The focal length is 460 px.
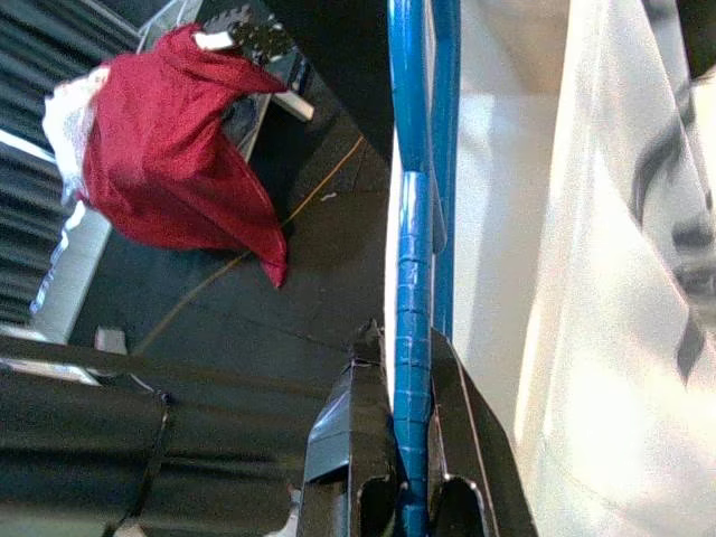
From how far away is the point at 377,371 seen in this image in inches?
3.12

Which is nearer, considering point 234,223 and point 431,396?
point 431,396

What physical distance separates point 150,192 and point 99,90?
0.400 m

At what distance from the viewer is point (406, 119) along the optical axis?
7.8 cm

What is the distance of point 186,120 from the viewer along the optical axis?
1099 mm

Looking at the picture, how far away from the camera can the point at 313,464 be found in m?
0.066

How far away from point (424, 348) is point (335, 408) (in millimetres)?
18

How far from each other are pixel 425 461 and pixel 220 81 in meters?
1.196

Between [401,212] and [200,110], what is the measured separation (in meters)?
1.149

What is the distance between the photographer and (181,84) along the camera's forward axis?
1132mm

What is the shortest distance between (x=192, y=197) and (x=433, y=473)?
1168 millimetres

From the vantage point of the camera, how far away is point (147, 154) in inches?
43.48

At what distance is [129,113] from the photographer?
48.03 inches

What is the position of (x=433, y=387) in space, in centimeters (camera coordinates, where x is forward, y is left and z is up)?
(7.6, -1.2, -2.1)

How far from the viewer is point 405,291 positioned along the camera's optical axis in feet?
0.250

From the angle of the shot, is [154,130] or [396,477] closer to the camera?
[396,477]

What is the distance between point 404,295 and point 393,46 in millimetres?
43

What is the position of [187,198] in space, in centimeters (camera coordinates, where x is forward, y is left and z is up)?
(113.7, 44.0, 16.6)

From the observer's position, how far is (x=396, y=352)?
0.075 metres

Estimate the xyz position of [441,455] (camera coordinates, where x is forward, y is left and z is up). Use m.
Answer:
(0.066, -0.012, -0.028)

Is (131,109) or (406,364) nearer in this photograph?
(406,364)
